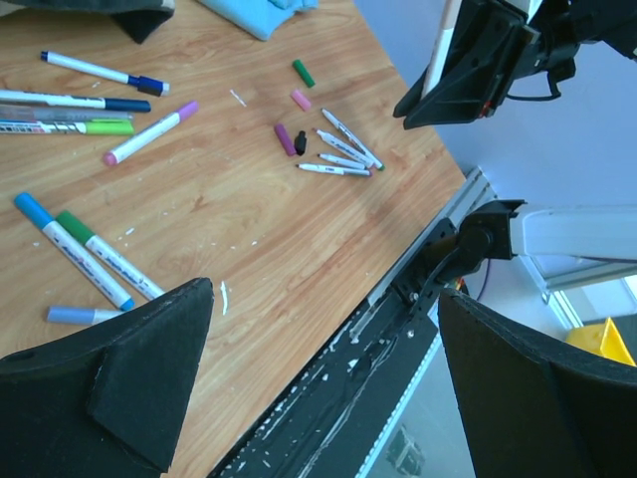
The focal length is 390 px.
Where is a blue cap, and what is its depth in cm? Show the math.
Location: (25, 201)
Endpoints: (17, 195), (47, 224)
Size in the image = √((47 - 17)² + (224 - 195)²) = 42 px
Actual size ≈ 3.1 cm
Depth = focal length · actual size / size in the image = 390 · 3.1 / 42 = 28.8 cm
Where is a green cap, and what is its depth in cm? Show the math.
Location: (76, 228)
Endpoints: (60, 213), (88, 239)
Size in the image = √((88 - 60)² + (239 - 213)²) = 38 px
Actual size ≈ 3.1 cm
Depth = focal length · actual size / size in the image = 390 · 3.1 / 38 = 31.8 cm
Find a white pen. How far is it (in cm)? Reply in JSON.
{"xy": [328, 115], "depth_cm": 56.0}
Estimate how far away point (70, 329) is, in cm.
30.2
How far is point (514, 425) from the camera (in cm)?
8.6
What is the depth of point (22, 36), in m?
0.35
